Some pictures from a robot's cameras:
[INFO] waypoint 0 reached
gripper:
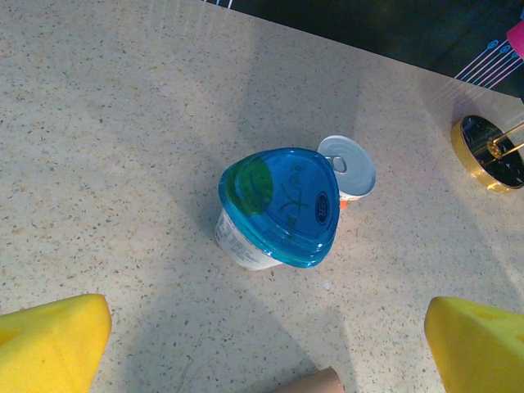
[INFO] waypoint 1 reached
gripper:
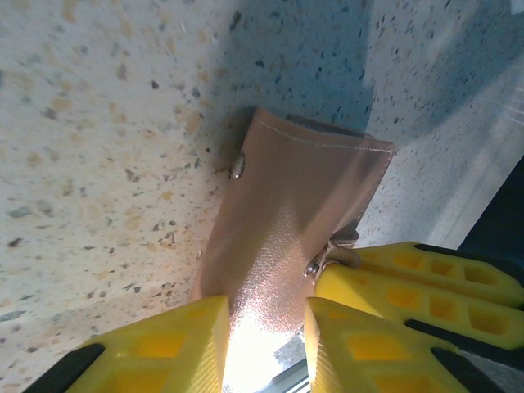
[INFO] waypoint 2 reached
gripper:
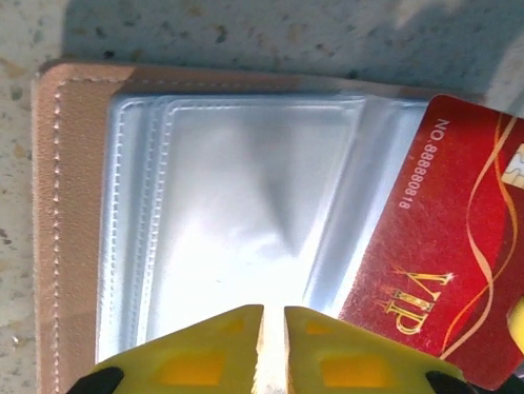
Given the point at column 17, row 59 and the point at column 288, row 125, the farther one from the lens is the point at column 288, row 125.
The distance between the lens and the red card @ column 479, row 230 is 11.1 centimetres.
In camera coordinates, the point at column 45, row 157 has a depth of 7.3 centimetres.
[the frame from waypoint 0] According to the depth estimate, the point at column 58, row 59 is 33.6 centimetres from the camera.
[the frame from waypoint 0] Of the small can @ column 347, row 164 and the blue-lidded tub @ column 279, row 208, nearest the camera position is the blue-lidded tub.
